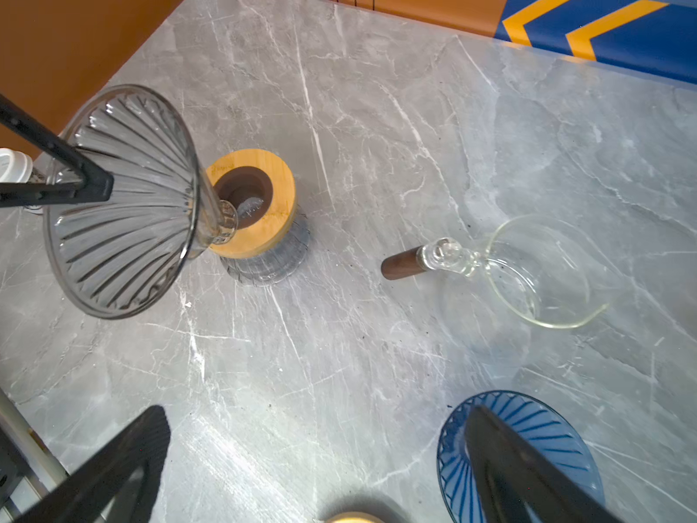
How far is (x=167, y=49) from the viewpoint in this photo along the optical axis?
49.2cm

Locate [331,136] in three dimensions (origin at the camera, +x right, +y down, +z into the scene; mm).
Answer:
(-26, -162, 400)

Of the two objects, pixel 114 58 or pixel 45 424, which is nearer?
pixel 45 424

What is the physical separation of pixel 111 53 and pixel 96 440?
0.611m

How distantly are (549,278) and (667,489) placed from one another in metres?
0.170

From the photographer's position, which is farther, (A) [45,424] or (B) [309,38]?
(B) [309,38]

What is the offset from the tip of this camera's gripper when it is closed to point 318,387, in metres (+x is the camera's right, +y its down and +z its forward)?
(-0.022, 0.072, 0.205)

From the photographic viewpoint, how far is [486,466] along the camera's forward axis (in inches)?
3.49

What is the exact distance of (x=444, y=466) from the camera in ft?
0.692

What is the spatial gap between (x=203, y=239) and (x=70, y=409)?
339mm

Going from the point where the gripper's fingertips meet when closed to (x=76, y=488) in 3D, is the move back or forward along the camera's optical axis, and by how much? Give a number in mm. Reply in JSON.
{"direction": "back", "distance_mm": 36}

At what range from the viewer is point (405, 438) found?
0.282 m

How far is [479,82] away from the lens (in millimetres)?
409

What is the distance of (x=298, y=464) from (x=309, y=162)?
1.064 ft

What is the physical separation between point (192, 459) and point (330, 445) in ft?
0.460

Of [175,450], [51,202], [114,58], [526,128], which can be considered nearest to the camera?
[51,202]

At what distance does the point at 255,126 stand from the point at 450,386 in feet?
1.307

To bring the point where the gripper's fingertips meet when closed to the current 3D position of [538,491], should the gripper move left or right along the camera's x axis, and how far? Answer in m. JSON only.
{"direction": "right", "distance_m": 0.051}

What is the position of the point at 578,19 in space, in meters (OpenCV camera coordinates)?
(0.296, -0.294, 0.402)

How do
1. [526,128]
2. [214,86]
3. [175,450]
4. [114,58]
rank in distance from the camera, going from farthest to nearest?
[114,58]
[214,86]
[526,128]
[175,450]

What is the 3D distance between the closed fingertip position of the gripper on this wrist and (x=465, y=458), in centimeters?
18.2

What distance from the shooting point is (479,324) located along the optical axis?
1.017 ft

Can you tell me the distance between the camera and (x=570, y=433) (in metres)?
0.209

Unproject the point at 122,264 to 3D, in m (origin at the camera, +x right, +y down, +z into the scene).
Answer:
(-0.129, 0.002, 0.155)

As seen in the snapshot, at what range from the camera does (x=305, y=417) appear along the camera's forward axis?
291 mm

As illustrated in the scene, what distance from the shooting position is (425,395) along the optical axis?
29.2 cm

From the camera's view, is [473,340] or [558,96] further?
[558,96]
